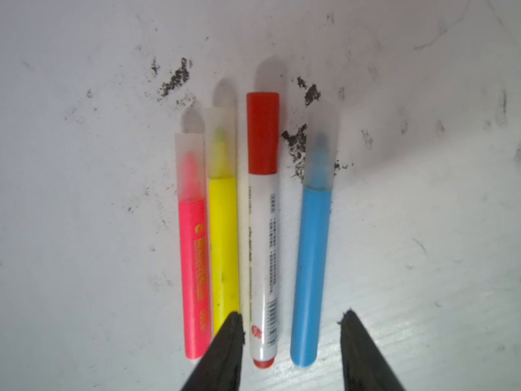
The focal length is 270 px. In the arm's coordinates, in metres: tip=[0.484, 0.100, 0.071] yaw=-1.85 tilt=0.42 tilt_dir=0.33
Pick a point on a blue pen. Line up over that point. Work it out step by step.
Blue pen: at (323, 118)
Going straight down, the gripper lands at: (313, 268)
Gap right in the image ≈ 0.002 m
Gap up in the image ≈ 0.071 m
Image right, in the arm's axes = (cos(yaw), sin(yaw)) = (cos(-1.85), sin(-1.85)) = (-0.276, -0.961)
Image up, in the arm's axes = (-sin(yaw), cos(yaw)) = (0.961, -0.276)
Move = gap right × image right + gap up × image up = 0.002 × (-0.276, -0.961) + 0.071 × (0.961, -0.276) = (0.068, -0.022) m
Target = tip + move = (0.484, 0.100) + (0.068, -0.022) = (0.552, 0.078) m
Distance to move = √(0.068² + (-0.022)²) = 0.071 m
Already lined up (within 0.02 m)? 0.071 ≥ 0.02, so no
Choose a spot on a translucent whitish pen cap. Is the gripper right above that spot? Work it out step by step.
Translucent whitish pen cap: at (218, 115)
Going straight down, the gripper lands at: (313, 268)
Gap right in the image ≈ -0.053 m
Gap up in the image ≈ 0.073 m
Image right, in the arm's axes = (cos(yaw), sin(yaw)) = (cos(-1.85), sin(-1.85)) = (-0.276, -0.961)
Image up, in the arm's axes = (-sin(yaw), cos(yaw)) = (0.961, -0.276)
Move = gap right × image right + gap up × image up = -0.053 × (-0.276, -0.961) + 0.073 × (0.961, -0.276) = (0.085, 0.031) m
Target = tip + move = (0.484, 0.100) + (0.085, 0.031) = (0.569, 0.131) m
Distance to move = √(0.085² + 0.031²) = 0.090 m
Lined up (within 0.02 m)? 0.090 ≥ 0.02, so no
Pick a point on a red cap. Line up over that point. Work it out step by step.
Red cap: at (262, 102)
Going straight down, the gripper lands at: (313, 268)
Gap right in the image ≈ -0.025 m
Gap up in the image ≈ 0.078 m
Image right, in the arm's axes = (cos(yaw), sin(yaw)) = (cos(-1.85), sin(-1.85)) = (-0.276, -0.961)
Image up, in the arm's axes = (-sin(yaw), cos(yaw)) = (0.961, -0.276)
Move = gap right × image right + gap up × image up = -0.025 × (-0.276, -0.961) + 0.078 × (0.961, -0.276) = (0.082, 0.002) m
Target = tip + move = (0.484, 0.100) + (0.082, 0.002) = (0.566, 0.102) m
Distance to move = √(0.082² + 0.002²) = 0.082 m
Already lined up (within 0.02 m)? 0.082 ≥ 0.02, so no
